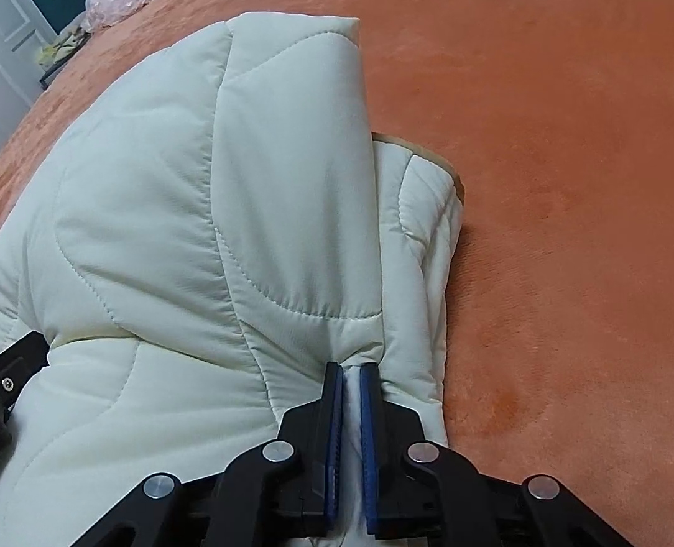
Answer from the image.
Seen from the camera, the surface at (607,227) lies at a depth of 124mm.
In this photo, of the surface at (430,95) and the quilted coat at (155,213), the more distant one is the surface at (430,95).
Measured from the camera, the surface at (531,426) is 98mm away.
